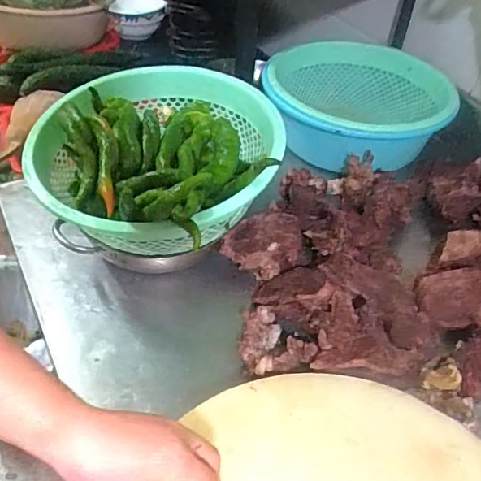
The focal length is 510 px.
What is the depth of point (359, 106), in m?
0.901
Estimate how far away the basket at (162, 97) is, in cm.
66.7
